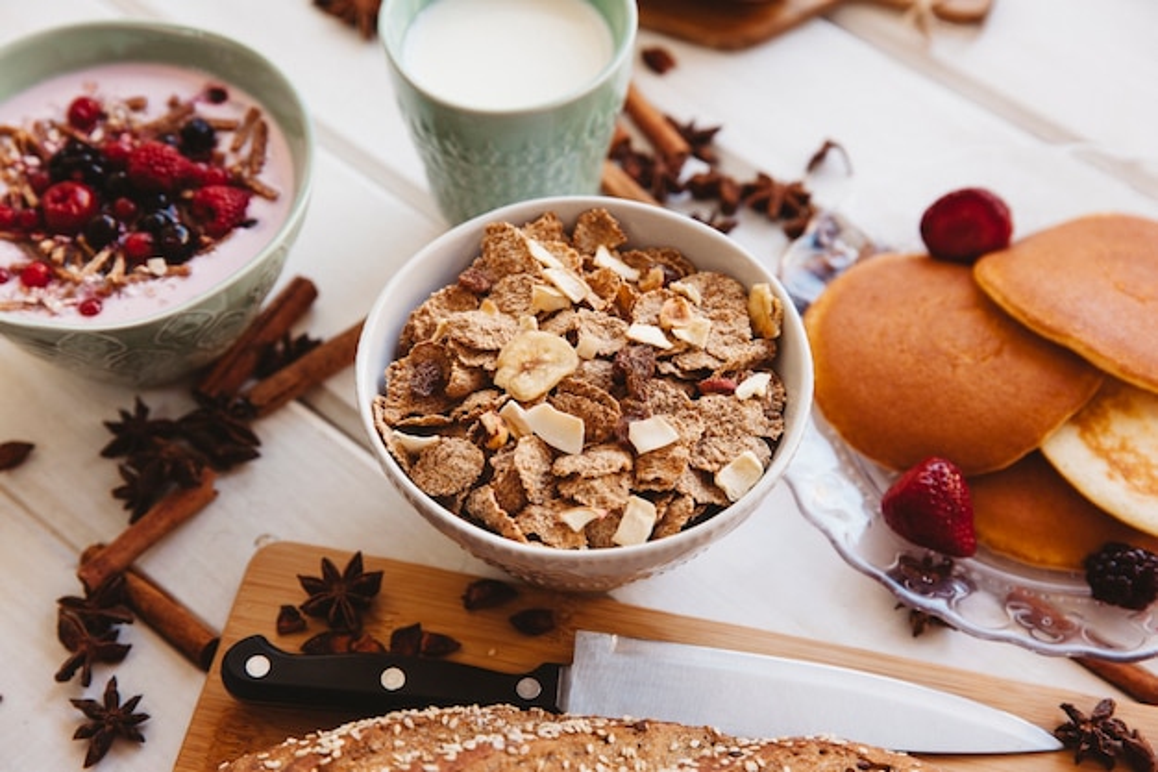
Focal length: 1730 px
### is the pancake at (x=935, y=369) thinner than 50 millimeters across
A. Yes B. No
B

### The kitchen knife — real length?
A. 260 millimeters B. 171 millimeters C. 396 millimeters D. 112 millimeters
A

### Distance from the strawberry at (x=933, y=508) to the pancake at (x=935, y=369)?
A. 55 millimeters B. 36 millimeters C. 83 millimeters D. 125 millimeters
A

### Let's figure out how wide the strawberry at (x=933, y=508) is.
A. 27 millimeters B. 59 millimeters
A

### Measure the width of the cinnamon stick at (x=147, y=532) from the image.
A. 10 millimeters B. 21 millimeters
A

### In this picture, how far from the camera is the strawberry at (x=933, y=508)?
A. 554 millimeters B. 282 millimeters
A

